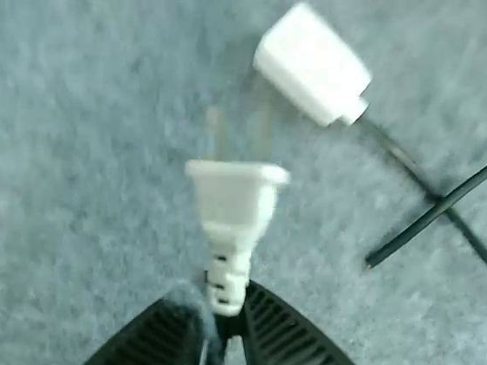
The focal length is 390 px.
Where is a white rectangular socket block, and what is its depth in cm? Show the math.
Pixel: (301, 55)
Edge pixels: (272, 27), (360, 114)
Size in the image = sqrt((360 - 272)^2 + (114 - 27)^2) = 124 px
Physical size: about 5.5 cm
Depth = focal length * physical size / size in the image = 390 * 5.5 / 124 = 17.3 cm
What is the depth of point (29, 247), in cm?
15.8
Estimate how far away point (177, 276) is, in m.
0.167
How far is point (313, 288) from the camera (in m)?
0.177
